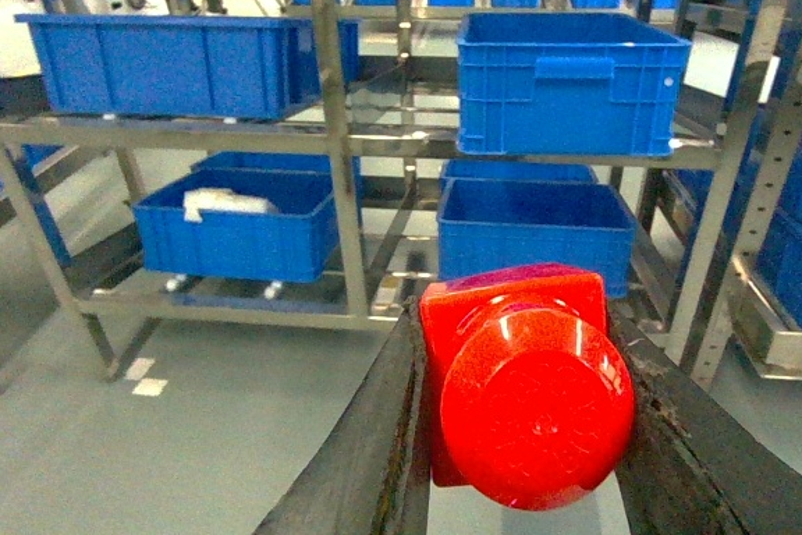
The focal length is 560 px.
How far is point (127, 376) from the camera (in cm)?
138.9
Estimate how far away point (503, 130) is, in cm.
82.1
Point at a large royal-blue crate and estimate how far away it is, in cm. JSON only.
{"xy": [286, 245], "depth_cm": 124.4}
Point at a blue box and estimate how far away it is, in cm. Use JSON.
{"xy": [552, 82], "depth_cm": 78.3}
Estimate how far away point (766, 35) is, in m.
0.819
